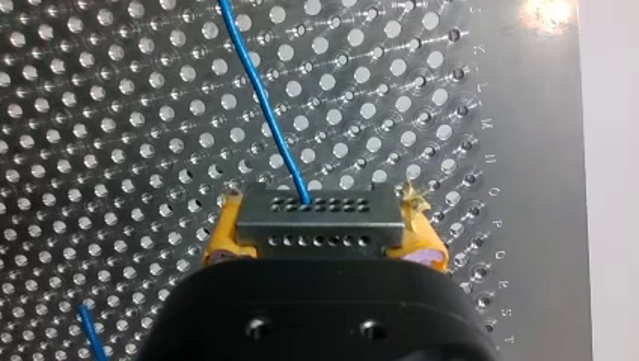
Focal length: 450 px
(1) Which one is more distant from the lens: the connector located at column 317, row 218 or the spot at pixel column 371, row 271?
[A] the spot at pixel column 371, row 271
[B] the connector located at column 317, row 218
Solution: B
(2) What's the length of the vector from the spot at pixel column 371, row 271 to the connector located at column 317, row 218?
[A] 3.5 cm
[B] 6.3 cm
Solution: A
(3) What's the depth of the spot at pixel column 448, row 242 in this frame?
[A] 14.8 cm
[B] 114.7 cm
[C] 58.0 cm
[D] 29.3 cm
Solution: D
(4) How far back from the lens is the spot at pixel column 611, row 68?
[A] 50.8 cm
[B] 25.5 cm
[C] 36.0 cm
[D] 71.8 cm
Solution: B
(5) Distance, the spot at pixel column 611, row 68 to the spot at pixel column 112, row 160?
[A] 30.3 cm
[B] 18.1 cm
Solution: A
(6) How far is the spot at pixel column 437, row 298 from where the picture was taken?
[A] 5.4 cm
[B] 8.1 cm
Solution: B
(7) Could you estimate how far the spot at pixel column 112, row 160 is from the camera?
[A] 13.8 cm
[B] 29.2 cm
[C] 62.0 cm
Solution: B
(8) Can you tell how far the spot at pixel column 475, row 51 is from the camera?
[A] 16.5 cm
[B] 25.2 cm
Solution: B
